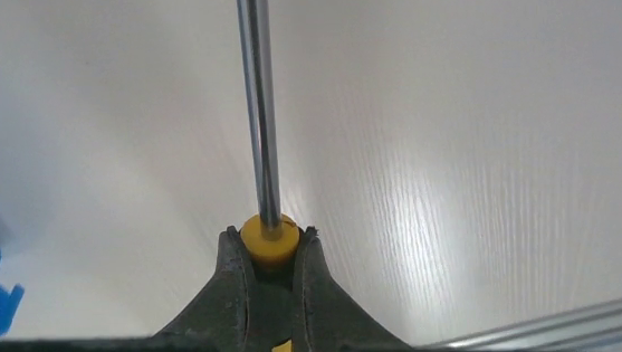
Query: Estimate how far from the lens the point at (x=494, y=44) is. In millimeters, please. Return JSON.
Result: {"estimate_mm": 283}
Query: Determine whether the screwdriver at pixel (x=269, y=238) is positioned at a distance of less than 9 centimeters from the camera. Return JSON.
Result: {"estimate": false}
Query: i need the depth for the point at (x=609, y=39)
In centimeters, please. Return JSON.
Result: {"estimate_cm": 29.2}
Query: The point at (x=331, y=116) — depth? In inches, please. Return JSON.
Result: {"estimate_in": 11.6}
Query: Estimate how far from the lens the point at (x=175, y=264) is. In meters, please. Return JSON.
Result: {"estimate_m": 0.356}
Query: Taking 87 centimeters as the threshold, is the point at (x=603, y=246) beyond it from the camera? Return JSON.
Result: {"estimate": false}
